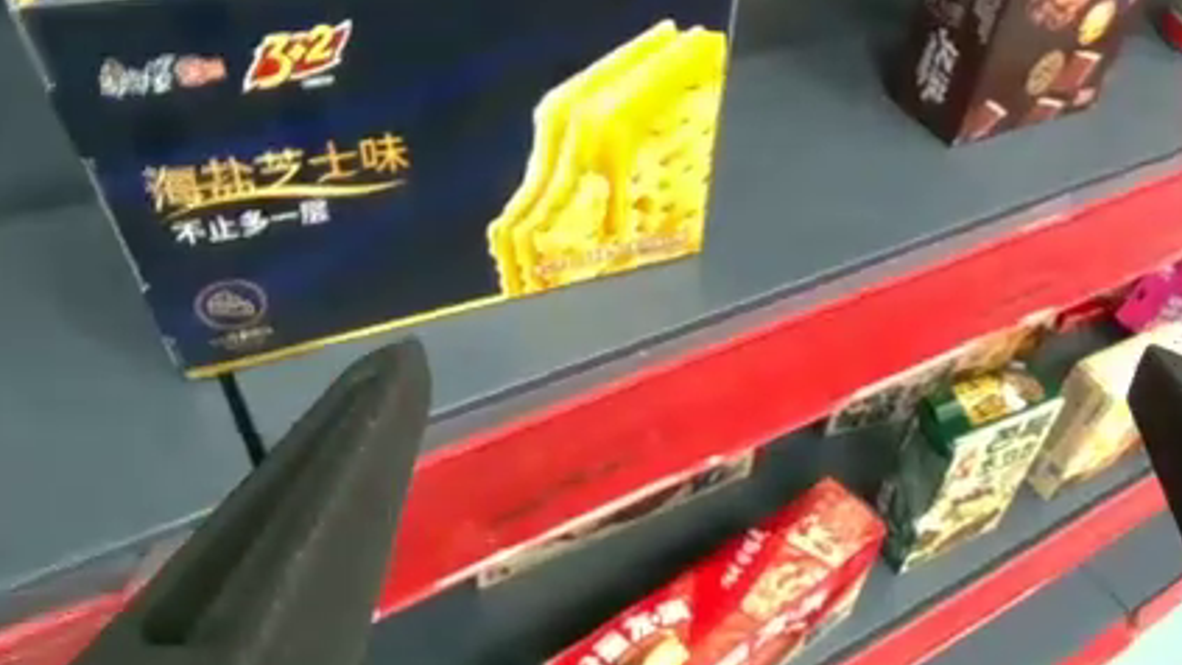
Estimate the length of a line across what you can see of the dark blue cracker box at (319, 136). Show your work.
Physical span ≈ 15.2 cm
Edges: (75, 150), (717, 115)
Span in the image = √((717 - 75)² + (150 - 115)²) = 643 px
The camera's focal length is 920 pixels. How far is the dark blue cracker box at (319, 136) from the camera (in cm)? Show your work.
Distance = focal length × physical span / span in the image = 920 × 15.2 / 643 = 21.7 cm
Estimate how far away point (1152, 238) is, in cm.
38.3
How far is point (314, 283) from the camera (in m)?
0.238
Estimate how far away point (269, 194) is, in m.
0.216
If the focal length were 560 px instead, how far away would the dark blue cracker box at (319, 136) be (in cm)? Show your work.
Distance = focal length × physical span / span in the image = 560 × 15.2 / 643 = 13.2 cm
